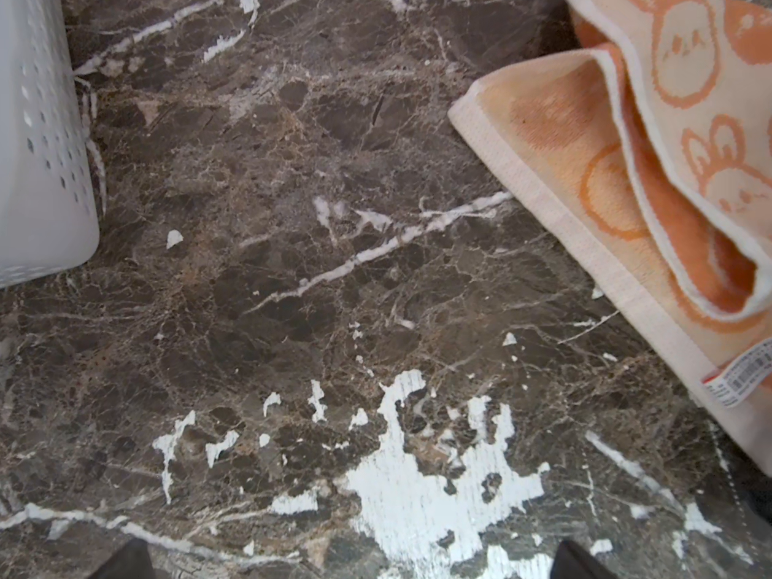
**Moving sideways at a steady speed, the white basket located at x=25, y=112 would exit the picture slowest by heading which way, left or right?**
right

**The white basket located at x=25, y=112 should sit in the middle of the final image. Trimming is not allowed, only adding canvas: which side, right or left?**
left

